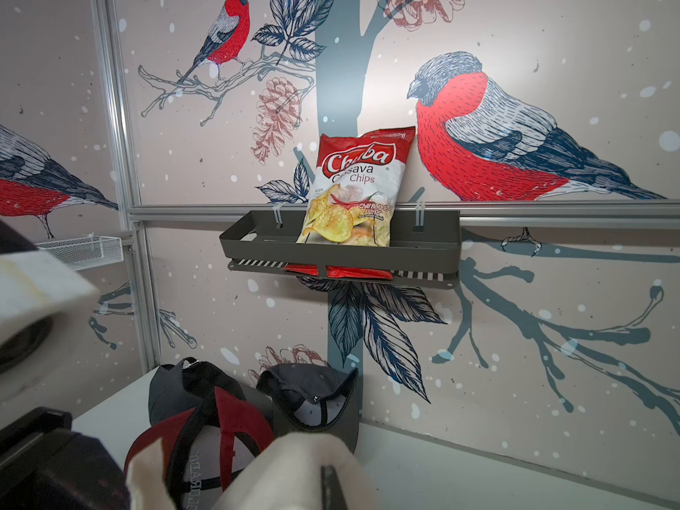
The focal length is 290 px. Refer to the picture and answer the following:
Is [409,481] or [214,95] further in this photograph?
[214,95]

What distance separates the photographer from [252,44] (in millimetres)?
589

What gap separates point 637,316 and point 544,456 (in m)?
0.28

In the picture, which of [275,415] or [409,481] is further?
[275,415]

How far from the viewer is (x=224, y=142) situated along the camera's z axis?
0.65 metres

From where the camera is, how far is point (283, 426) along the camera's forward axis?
532 millimetres

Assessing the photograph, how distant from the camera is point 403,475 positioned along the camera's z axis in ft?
1.65

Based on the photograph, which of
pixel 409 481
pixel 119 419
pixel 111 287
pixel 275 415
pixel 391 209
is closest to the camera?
pixel 391 209

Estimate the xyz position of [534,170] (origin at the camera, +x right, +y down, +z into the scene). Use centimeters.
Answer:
(31.8, -13.0, 49.5)

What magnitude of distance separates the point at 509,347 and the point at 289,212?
48.4cm

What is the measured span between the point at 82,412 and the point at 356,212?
2.706 ft

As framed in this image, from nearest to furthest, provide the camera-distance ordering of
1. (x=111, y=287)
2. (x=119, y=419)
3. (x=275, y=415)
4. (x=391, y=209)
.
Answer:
(x=391, y=209) < (x=275, y=415) < (x=119, y=419) < (x=111, y=287)

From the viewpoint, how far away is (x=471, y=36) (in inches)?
18.99

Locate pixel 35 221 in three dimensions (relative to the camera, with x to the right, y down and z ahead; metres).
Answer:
(-0.656, -0.067, 0.567)

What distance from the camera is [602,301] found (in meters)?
0.51

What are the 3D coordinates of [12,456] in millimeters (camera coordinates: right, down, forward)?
(-123, 70, 99)

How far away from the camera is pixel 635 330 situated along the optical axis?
1.650ft

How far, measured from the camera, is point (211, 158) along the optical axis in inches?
26.34

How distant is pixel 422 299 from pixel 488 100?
350 mm

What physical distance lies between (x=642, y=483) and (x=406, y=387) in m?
0.39

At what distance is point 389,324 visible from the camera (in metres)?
0.63

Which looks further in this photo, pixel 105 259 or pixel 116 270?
pixel 116 270

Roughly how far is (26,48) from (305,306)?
764mm
